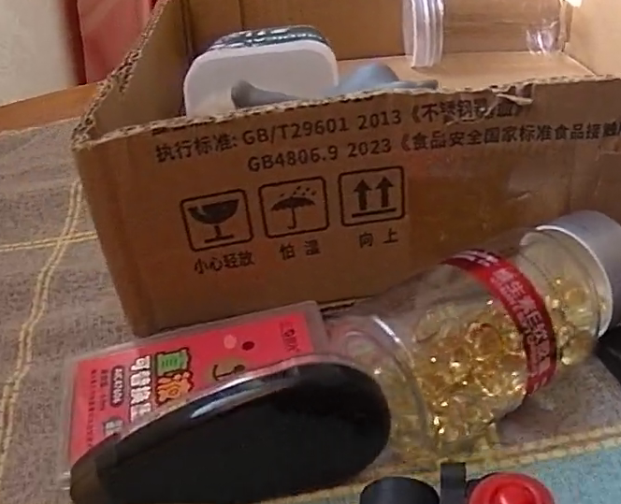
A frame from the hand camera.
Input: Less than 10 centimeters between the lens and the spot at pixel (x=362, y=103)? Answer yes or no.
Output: No.
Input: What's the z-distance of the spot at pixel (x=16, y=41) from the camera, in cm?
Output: Approx. 66.0 centimeters.
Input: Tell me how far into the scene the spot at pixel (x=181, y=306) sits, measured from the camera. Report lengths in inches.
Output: Approx. 9.1 inches.
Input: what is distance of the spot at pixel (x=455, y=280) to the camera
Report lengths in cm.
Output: Approx. 17.9 centimeters.
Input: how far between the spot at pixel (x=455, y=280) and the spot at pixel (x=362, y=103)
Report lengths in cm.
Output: Approx. 5.9 centimeters.
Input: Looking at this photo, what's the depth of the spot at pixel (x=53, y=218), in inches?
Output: Approx. 12.6 inches.
